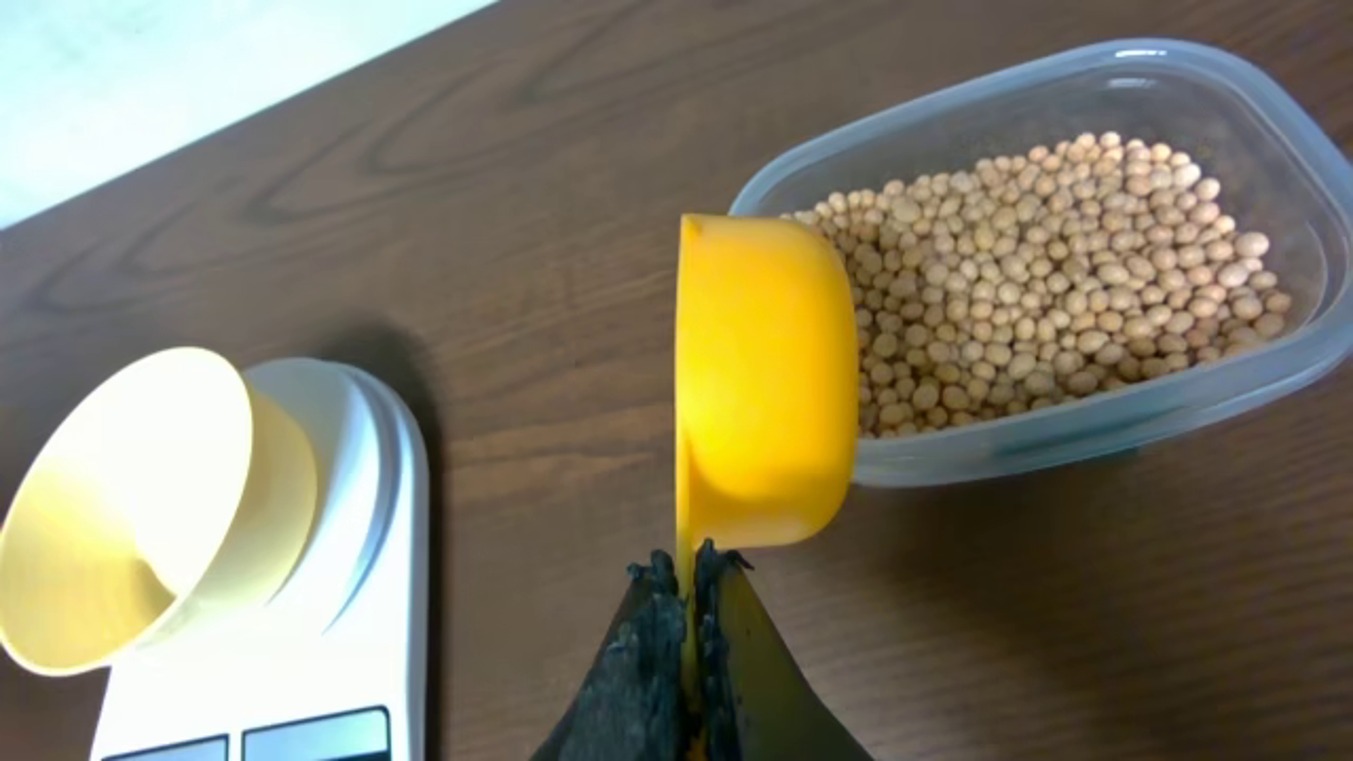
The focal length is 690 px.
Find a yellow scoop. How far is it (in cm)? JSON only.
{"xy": [768, 377], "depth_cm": 10.7}
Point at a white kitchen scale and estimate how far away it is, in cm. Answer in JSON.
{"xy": [288, 685], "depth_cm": 26.3}
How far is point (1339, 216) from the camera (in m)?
0.17
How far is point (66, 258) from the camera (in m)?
0.51
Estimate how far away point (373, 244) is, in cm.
39.7
